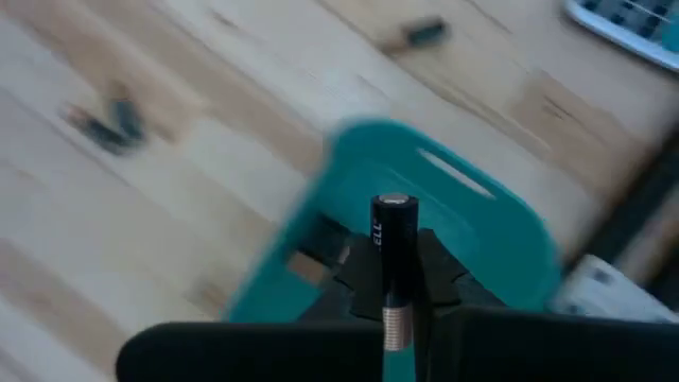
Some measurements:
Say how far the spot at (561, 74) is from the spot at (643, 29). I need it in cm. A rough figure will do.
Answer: 6 cm
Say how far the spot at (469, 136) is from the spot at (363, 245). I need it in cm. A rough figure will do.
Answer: 20 cm
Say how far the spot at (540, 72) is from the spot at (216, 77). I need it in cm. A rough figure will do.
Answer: 25 cm
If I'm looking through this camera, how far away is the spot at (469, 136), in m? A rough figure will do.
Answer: 0.26 m
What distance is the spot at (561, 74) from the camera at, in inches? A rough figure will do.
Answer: 10 in
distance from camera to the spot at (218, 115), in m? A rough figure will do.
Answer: 0.27 m
